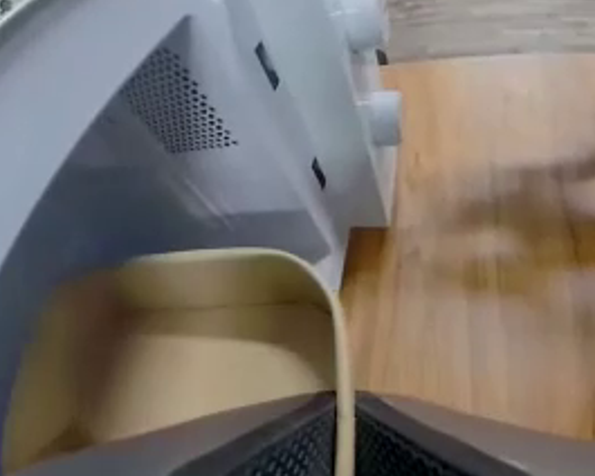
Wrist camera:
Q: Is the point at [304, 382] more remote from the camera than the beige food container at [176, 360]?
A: Nope.
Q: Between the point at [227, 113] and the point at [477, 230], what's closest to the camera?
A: The point at [227, 113].
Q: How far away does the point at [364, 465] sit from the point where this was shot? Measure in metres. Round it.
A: ~0.09 metres.
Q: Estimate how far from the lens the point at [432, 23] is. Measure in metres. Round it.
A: ~1.67 metres.
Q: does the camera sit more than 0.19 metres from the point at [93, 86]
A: Nope.
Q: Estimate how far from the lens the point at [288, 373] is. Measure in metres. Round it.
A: ~0.14 metres.
